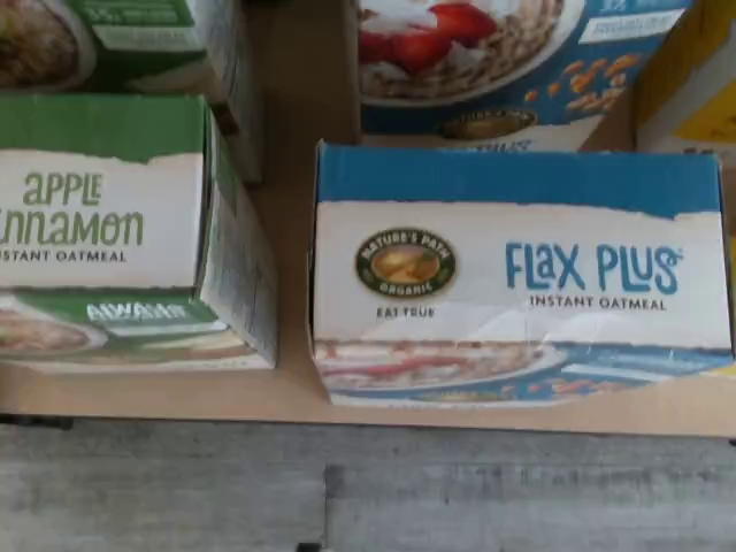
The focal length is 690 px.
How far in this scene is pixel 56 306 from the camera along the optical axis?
0.665ft

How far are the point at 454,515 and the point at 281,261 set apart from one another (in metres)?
0.205

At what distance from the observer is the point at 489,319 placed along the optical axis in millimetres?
199

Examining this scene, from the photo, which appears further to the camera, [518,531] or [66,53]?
[518,531]

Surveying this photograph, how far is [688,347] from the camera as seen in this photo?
0.200 metres

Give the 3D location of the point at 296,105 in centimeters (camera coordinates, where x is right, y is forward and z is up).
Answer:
(-5.0, 42.8, 11.3)

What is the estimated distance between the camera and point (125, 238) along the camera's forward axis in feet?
0.667

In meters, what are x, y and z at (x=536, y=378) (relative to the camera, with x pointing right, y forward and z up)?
(0.060, 0.263, -0.034)

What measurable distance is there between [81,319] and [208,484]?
278mm

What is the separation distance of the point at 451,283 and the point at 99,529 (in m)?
0.364

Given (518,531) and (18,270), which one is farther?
(518,531)

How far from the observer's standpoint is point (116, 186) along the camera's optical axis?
0.207m

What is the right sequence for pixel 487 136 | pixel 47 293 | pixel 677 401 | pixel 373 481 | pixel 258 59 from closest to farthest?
pixel 47 293
pixel 487 136
pixel 677 401
pixel 258 59
pixel 373 481

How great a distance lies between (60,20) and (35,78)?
0.152 feet

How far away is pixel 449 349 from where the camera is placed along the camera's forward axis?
20.0 cm

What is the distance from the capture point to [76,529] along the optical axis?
0.457 metres

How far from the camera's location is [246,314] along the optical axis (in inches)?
11.10

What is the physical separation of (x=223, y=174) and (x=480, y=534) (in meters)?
0.326

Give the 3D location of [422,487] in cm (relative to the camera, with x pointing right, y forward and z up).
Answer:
(3.0, 46.4, -13.2)

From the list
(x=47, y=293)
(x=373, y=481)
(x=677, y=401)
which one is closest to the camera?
(x=47, y=293)

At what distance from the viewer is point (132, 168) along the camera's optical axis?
0.683ft

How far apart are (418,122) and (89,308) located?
0.599 feet

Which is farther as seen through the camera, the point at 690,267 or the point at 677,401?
the point at 677,401
